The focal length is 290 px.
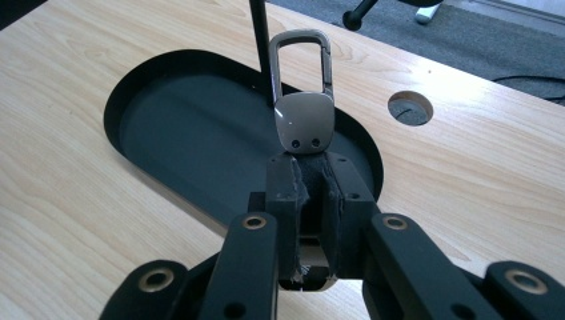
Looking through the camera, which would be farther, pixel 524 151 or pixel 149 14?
pixel 149 14

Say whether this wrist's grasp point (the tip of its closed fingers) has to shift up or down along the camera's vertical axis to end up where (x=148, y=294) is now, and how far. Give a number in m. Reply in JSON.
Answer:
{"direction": "down", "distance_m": 0.018}

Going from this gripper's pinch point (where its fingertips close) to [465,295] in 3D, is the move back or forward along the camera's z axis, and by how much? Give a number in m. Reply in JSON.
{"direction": "back", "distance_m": 0.063}

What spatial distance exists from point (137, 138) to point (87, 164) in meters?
0.057

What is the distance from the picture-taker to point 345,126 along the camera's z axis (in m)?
0.296

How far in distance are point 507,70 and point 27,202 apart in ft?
4.991

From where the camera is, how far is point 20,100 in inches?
13.77

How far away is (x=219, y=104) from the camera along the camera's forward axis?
13.15 inches

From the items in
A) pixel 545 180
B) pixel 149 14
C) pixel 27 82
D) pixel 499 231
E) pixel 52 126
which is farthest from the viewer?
pixel 149 14

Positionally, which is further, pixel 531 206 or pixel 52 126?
pixel 52 126

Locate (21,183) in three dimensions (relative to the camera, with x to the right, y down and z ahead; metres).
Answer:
(-0.268, 0.024, 0.297)

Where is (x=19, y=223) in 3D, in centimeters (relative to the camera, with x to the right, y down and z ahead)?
(-25.2, 6.1, 27.6)

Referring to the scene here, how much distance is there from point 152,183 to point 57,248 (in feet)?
0.324

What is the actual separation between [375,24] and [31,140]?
1361 millimetres

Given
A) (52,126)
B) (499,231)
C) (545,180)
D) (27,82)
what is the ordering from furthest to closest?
(27,82), (52,126), (545,180), (499,231)

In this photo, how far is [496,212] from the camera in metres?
0.266

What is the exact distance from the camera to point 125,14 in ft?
1.387

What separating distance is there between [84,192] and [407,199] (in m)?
0.318

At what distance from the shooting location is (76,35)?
0.404 meters

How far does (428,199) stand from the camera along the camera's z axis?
27.4cm

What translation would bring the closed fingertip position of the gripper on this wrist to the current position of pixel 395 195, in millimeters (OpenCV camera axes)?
(99, 28, 164)

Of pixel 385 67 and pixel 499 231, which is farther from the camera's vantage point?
pixel 385 67

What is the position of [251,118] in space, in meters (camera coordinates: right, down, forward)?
(-0.034, -0.046, 0.323)

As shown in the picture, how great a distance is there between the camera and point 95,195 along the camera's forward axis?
0.942ft

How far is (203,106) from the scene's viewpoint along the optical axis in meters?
0.334

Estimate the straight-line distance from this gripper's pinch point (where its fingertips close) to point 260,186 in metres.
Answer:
0.176

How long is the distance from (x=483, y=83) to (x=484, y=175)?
0.125 meters
